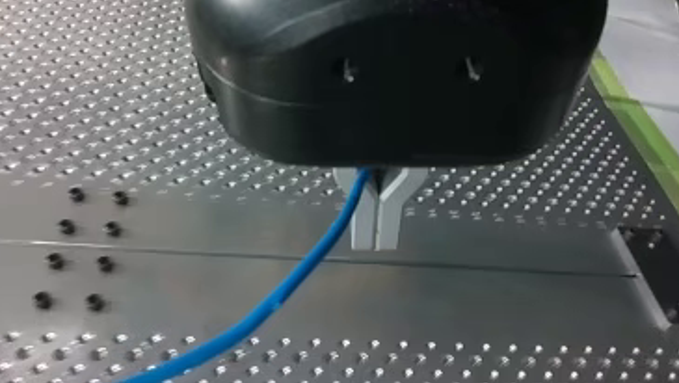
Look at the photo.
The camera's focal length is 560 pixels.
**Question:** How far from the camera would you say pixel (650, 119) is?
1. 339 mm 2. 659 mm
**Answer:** 2.

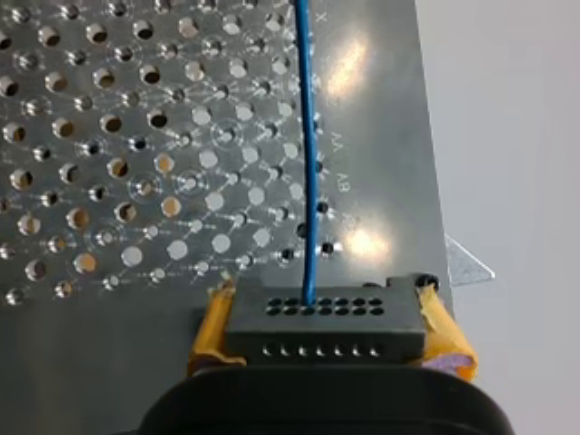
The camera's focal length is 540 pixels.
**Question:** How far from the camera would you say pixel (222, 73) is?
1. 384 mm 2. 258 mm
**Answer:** 2.

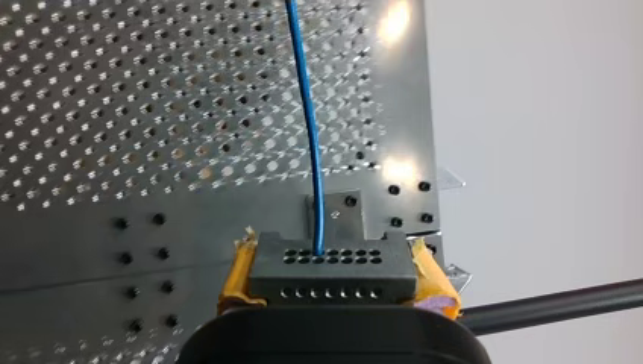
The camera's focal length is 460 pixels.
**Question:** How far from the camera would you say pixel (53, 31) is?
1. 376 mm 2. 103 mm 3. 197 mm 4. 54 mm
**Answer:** 1.

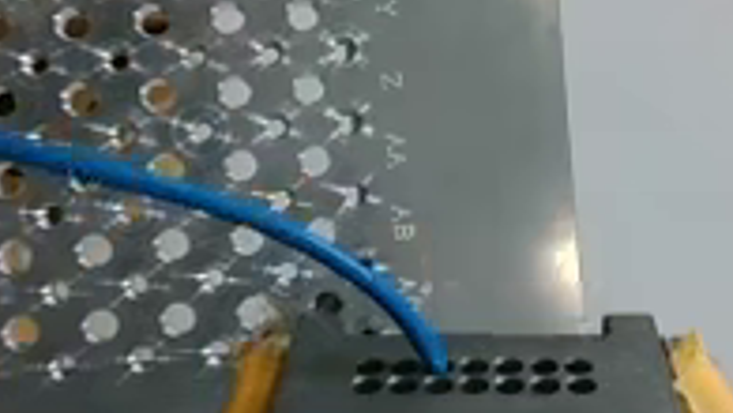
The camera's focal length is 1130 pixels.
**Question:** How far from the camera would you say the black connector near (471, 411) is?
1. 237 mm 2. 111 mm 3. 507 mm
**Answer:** 2.

